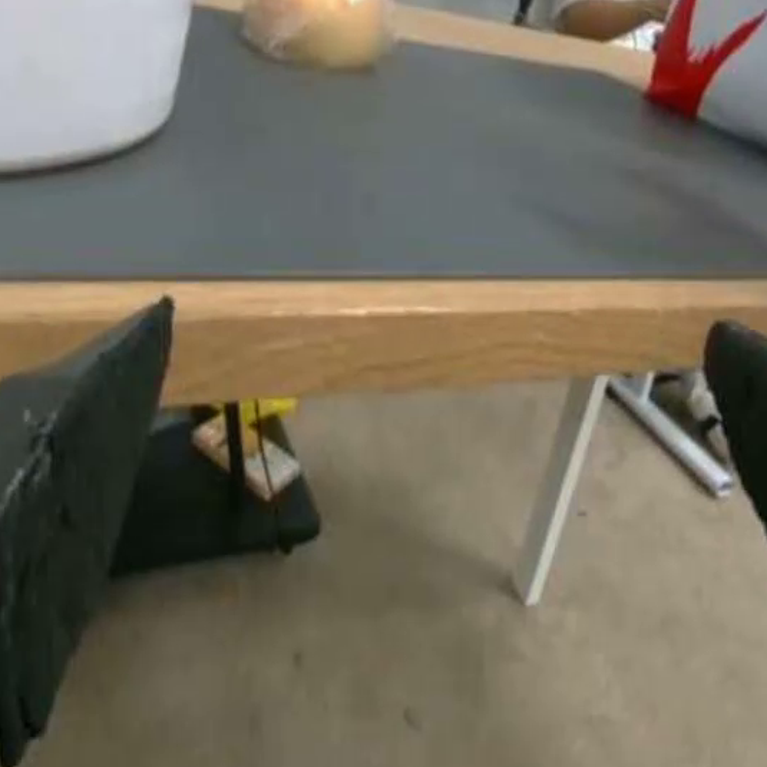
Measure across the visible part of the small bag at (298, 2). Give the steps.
True span ≈ 9.8 cm
Edge pixels: (245, 2), (390, 2)
Span in the image = 390 - 245 = 145 px
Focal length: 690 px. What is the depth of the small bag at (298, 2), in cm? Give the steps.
Distance from the camera = focal length × true span / span in the image = 690 × 9.8 / 145 = 46.6 cm
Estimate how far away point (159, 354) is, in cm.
12.6
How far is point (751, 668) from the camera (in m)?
1.33
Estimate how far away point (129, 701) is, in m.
1.02
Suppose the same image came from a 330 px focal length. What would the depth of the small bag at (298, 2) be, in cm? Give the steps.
Distance from the camera = focal length × true span / span in the image = 330 × 9.8 / 145 = 22.3 cm
